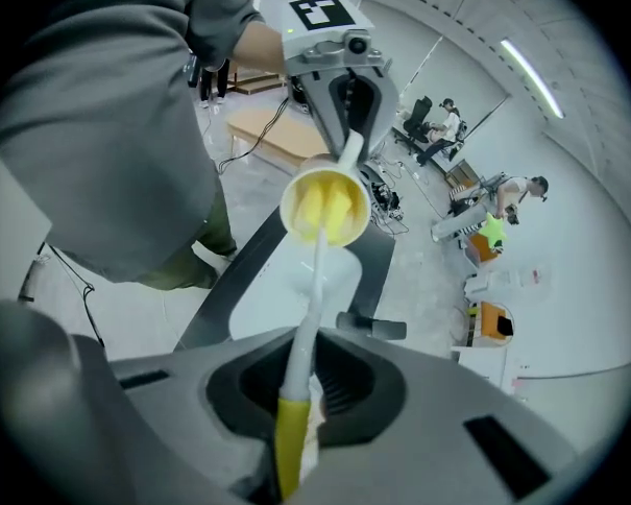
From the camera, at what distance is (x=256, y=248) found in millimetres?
481

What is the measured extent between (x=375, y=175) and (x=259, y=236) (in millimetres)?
1955

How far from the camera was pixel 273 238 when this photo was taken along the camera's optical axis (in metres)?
0.515

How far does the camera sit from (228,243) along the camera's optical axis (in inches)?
33.40

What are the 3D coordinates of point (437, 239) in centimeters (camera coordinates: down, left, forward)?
(-18.8, -177.9, 196.0)

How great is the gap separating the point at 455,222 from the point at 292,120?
2364mm

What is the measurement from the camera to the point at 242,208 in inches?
51.75

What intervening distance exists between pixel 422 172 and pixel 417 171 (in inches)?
7.76

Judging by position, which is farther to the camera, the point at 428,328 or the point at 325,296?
the point at 428,328

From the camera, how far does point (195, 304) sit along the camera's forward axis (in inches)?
37.04

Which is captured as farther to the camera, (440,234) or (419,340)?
(440,234)

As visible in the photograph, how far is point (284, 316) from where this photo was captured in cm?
44.8

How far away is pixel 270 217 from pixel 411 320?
1.713 m

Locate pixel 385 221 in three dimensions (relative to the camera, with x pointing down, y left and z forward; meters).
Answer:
(-0.356, -0.809, 1.717)

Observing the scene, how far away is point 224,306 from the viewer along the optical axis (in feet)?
1.271

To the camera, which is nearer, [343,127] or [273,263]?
[343,127]

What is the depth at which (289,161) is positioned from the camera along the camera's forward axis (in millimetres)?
1216
